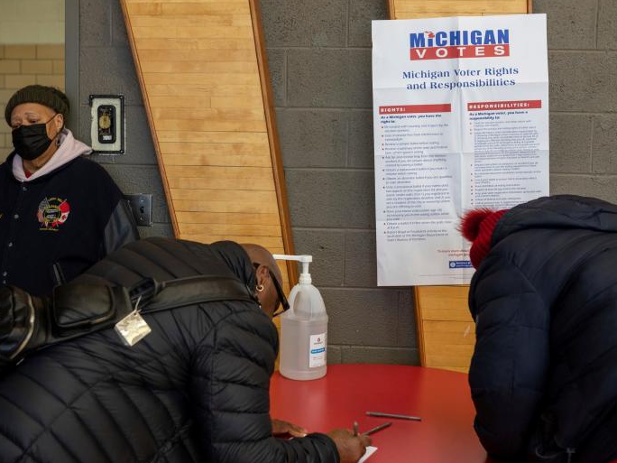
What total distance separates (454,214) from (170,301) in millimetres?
1419

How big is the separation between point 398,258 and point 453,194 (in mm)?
298

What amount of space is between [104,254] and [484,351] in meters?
1.43

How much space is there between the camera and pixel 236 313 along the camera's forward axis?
144cm

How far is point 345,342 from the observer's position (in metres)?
2.67

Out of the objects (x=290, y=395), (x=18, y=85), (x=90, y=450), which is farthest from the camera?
(x=18, y=85)

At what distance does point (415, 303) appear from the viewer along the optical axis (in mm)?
2605

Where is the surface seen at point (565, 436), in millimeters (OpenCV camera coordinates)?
(493, 393, 1408)

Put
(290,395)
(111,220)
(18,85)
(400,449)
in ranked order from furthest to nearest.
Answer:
(18,85)
(111,220)
(290,395)
(400,449)

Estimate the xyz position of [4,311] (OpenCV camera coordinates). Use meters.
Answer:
(-0.56, 0.15, 1.30)

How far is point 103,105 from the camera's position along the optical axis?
263 centimetres

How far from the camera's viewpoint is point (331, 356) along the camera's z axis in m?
2.69

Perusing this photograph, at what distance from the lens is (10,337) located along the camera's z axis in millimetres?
1274

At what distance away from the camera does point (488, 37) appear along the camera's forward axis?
2.47 m

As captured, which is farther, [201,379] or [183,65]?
[183,65]

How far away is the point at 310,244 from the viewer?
2648 mm

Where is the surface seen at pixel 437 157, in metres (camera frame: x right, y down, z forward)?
(0.46, -0.26, 2.54)

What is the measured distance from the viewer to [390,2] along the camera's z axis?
248 centimetres

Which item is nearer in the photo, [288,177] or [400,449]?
[400,449]

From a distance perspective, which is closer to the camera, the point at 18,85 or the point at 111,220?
the point at 111,220

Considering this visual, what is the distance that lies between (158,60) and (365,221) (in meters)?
0.94

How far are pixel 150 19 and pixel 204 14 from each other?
0.20 m

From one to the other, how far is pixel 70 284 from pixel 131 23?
56.3 inches
